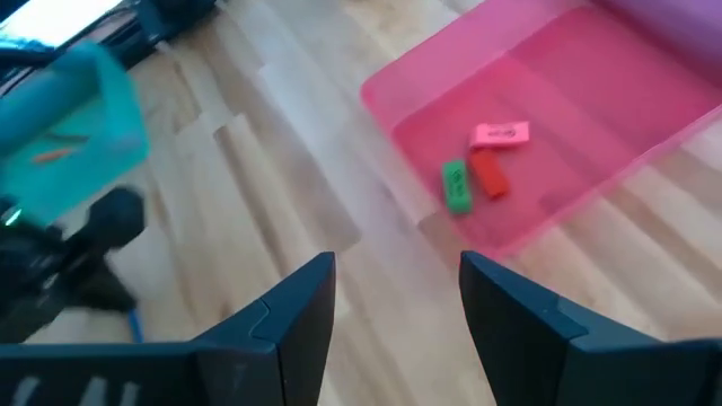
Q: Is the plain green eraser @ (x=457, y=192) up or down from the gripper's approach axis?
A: down
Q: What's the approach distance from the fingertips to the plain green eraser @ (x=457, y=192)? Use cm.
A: 21 cm
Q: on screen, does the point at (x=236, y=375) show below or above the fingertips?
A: below
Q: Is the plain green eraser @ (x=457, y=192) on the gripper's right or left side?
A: right
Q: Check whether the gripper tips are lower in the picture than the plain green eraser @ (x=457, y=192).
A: yes
